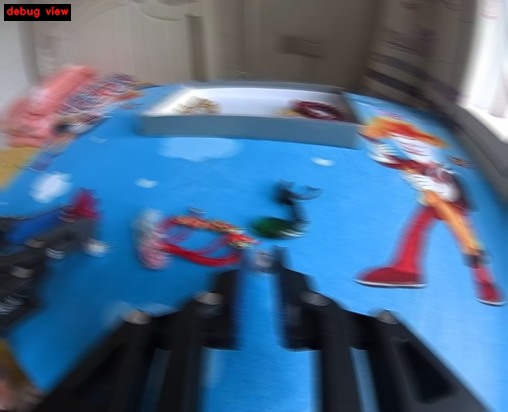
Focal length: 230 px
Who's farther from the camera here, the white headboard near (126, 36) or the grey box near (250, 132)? The white headboard.
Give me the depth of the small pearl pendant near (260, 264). 11.6 centimetres.
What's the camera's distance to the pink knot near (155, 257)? 14.1 centimetres.
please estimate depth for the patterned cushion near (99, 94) 65.2 centimetres.
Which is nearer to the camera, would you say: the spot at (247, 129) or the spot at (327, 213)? The spot at (327, 213).
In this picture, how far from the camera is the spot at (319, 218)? 17.7 centimetres.
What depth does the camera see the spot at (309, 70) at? 82.0 centimetres.
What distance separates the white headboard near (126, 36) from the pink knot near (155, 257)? 125.2 centimetres.
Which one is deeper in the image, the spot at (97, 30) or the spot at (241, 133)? The spot at (97, 30).
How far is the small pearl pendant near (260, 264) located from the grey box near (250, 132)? 18.8 centimetres.
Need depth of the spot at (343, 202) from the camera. 18.9 centimetres.
